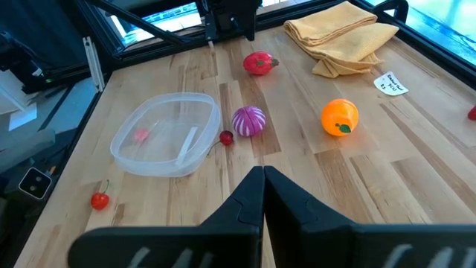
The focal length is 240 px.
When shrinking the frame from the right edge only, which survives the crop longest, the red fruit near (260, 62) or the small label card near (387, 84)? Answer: The red fruit
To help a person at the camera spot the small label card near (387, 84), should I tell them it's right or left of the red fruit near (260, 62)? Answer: Right
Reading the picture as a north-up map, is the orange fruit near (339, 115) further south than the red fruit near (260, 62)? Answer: Yes
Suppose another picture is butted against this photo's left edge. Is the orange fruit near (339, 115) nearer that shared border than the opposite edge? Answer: No
